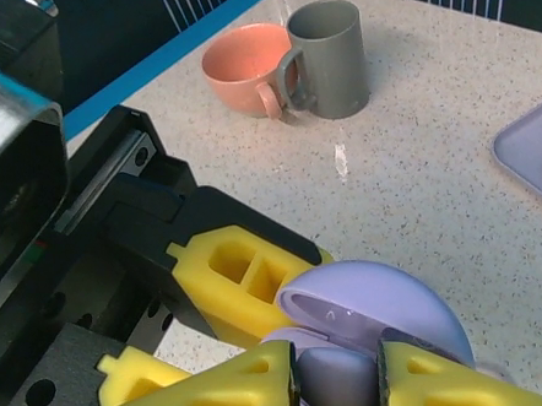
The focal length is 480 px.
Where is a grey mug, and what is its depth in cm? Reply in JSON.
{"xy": [312, 53], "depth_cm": 50.5}
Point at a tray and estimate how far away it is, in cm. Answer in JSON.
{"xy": [524, 142], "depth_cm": 50.5}
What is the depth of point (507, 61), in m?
0.596
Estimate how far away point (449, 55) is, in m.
0.623
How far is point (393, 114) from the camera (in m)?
0.573
